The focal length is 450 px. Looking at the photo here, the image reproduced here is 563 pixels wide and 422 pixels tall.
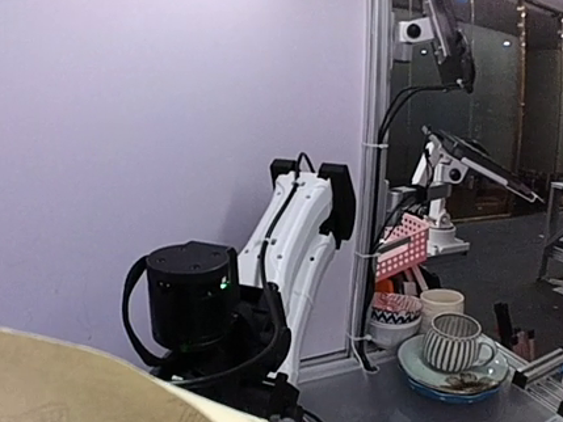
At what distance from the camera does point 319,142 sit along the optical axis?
680 mm

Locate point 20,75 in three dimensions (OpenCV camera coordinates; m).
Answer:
(-0.340, -0.178, 0.497)

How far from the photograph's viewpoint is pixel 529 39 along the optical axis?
373.2cm

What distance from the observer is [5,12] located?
468 millimetres

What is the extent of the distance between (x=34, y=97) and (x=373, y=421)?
0.657m

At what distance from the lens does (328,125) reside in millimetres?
680

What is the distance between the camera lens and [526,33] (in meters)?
3.708

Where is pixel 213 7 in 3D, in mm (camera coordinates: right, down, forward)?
(-93, -283, 572)

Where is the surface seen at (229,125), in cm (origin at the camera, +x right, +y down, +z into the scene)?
(-7.4, -12.2, 62.2)

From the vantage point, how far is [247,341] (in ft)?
1.121

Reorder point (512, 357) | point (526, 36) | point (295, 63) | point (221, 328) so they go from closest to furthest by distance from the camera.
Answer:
point (221, 328), point (295, 63), point (512, 357), point (526, 36)

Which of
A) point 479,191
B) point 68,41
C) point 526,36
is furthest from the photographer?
point 479,191

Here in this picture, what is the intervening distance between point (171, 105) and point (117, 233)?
19.4 centimetres

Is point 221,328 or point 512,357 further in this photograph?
point 512,357

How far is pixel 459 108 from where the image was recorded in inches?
145.13

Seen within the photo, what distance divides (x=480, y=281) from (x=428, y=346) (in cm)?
270.5

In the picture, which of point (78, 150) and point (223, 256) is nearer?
point (223, 256)

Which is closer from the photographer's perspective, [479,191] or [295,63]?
[295,63]

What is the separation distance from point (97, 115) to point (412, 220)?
63.6 cm

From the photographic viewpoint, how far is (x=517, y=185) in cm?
61.0

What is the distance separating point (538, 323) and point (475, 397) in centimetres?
222.8

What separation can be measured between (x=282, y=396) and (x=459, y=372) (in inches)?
15.03

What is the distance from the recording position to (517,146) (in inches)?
156.65
